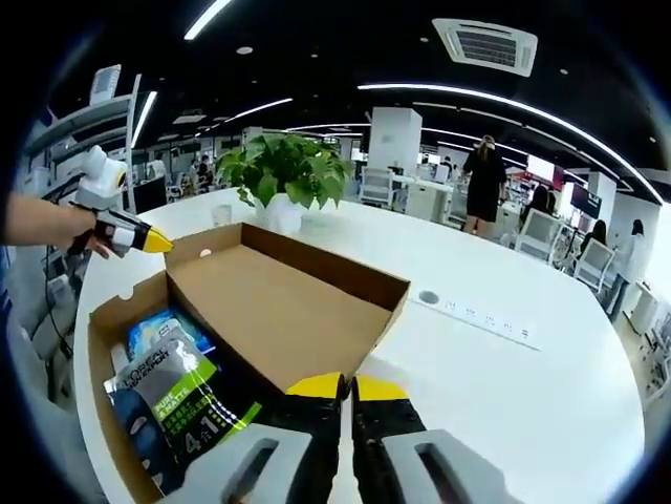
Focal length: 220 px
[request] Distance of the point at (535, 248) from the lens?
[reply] About 5ft
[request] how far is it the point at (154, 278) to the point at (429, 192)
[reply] About 10ft
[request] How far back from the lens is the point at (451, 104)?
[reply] About 11ft
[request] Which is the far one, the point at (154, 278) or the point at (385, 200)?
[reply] The point at (385, 200)
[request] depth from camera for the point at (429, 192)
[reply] About 9ft
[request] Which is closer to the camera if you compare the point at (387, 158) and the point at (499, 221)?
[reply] The point at (499, 221)
